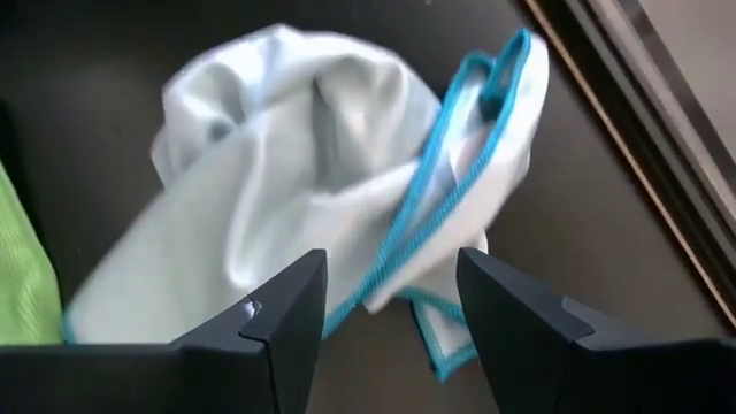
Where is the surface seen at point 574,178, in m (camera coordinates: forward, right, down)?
(0.230, 0.129, -0.018)

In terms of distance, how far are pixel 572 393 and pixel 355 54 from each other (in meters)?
0.14

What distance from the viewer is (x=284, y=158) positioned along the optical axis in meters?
0.16

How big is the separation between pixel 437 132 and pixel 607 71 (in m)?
0.14

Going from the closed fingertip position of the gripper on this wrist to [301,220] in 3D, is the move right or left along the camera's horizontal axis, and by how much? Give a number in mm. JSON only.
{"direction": "left", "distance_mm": 37}

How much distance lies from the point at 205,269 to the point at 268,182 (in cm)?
4.6

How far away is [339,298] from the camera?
163mm

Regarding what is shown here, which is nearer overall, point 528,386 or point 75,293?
point 528,386

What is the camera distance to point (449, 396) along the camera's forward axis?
208 mm

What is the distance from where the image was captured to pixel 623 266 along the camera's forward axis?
231 mm

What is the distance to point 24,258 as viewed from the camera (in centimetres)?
17.5

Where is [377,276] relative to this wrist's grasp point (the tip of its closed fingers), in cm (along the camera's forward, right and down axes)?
(5.5, -0.5, 1.2)

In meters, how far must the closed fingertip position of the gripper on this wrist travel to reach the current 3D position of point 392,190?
0.06

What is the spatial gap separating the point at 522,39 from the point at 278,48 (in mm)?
117

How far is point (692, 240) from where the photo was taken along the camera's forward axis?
238 millimetres

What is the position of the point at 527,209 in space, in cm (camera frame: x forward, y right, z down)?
(22.3, 9.7, 0.1)

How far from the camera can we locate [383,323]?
205mm

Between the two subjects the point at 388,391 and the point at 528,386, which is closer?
the point at 528,386

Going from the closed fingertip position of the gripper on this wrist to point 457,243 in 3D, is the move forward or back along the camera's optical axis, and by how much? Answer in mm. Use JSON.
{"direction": "forward", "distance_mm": 59}

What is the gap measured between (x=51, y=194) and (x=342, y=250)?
0.15 metres

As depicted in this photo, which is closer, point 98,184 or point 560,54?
point 98,184

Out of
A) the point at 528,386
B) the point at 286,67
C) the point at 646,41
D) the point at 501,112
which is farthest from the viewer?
the point at 646,41

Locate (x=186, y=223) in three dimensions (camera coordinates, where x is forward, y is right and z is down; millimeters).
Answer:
(156, -75, 7)

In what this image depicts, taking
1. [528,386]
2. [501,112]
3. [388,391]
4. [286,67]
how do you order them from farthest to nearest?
[388,391]
[501,112]
[286,67]
[528,386]

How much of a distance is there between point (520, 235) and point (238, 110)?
16.9 cm

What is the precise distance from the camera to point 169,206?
6.13 inches

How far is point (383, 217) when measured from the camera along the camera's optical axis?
16.5 centimetres
